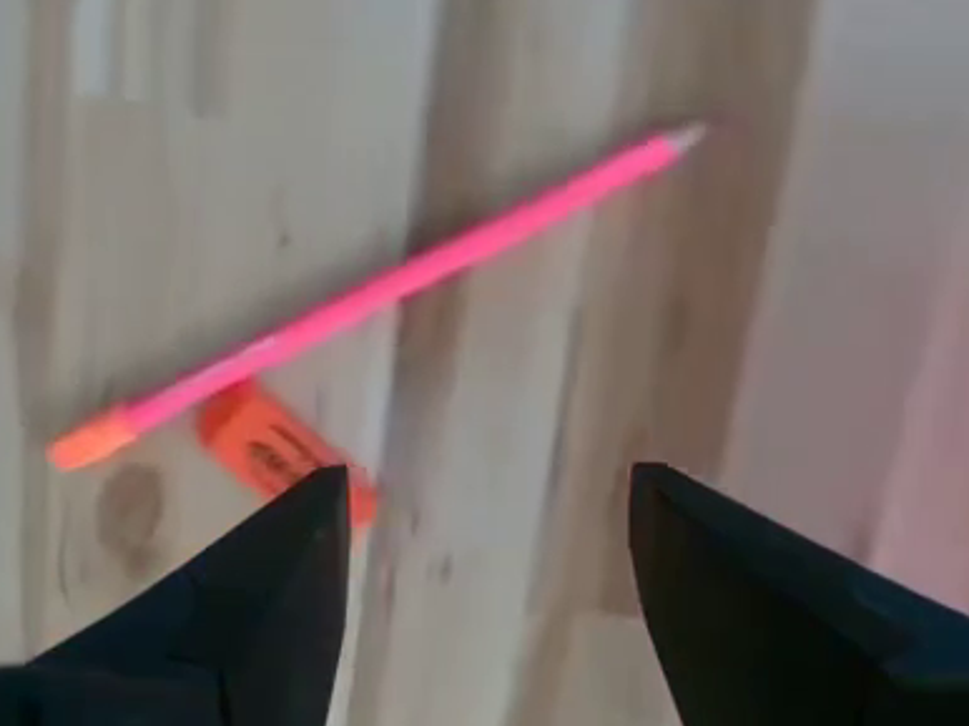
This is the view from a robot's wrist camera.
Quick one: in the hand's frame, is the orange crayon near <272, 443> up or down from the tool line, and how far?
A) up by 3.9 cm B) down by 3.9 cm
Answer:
B
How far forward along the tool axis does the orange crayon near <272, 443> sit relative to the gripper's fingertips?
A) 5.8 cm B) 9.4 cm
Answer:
B
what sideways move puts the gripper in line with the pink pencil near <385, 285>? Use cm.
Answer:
Left by 2.0 cm.
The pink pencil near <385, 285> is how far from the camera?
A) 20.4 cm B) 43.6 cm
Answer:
A
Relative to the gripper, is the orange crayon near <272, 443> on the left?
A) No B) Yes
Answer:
B
